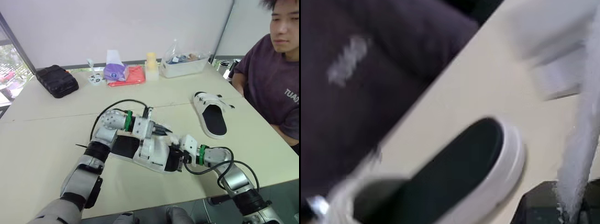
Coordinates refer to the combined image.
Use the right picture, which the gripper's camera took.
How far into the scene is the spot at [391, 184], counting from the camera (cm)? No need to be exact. 39 centimetres
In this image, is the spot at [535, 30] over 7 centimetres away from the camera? yes
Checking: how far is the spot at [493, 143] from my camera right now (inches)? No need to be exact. 13 inches
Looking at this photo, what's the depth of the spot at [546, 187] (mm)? 82 millimetres
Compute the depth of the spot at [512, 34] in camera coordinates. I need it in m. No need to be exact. 0.12 metres
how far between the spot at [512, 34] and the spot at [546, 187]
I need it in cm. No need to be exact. 5 centimetres
